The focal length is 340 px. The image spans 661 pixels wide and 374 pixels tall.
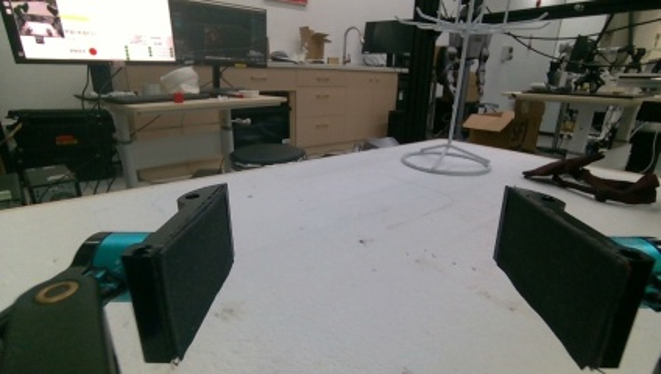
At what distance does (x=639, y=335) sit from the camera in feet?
0.746
